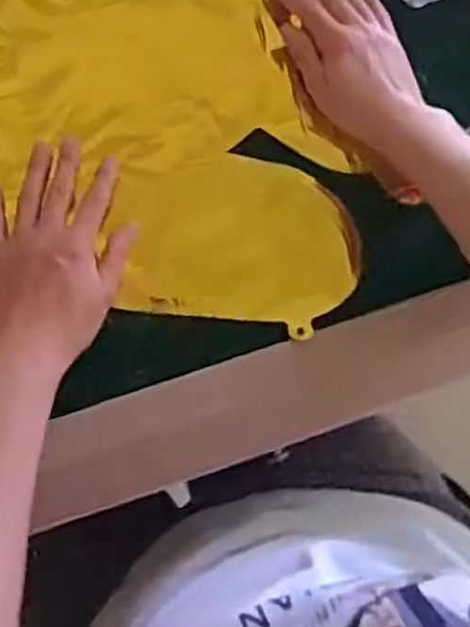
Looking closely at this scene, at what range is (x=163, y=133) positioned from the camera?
0.536m

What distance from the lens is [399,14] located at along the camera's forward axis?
1.876ft

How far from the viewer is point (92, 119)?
1.737ft

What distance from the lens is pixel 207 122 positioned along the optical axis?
538 millimetres

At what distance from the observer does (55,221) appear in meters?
0.482

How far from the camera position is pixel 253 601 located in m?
0.387

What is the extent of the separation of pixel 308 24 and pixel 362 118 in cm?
8.3

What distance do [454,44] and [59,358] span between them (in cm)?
39.2

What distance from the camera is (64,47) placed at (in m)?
0.531

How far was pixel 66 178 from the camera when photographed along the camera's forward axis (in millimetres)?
500

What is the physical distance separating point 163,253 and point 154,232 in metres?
0.017

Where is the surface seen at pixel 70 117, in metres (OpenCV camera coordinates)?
(-0.124, -0.149, 0.527)

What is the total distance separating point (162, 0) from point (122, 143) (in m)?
0.123

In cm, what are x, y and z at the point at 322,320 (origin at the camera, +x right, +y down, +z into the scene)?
(5.8, -0.1, 52.2)

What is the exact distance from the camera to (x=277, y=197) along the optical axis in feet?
1.774

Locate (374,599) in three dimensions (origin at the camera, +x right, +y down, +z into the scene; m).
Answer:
(0.055, 0.112, 0.347)
